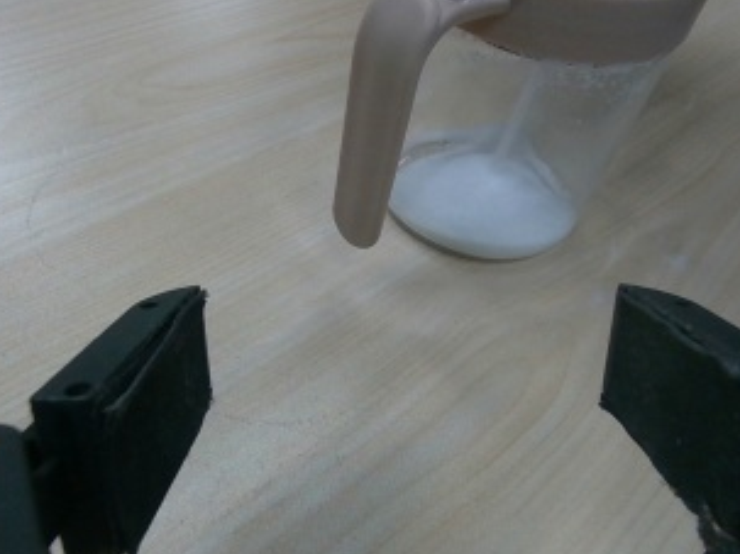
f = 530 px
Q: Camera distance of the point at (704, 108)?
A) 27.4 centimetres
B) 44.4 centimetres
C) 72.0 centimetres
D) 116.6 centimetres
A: A) 27.4 centimetres
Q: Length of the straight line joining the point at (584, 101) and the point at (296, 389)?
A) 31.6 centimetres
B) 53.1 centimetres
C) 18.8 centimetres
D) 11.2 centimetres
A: D) 11.2 centimetres
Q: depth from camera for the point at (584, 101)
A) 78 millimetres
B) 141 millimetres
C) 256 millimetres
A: B) 141 millimetres
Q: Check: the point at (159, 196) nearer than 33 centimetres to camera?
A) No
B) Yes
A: B) Yes
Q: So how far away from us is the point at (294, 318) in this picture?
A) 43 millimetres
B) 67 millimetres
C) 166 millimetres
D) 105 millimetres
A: C) 166 millimetres
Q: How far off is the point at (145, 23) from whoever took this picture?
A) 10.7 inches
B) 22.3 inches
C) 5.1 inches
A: A) 10.7 inches
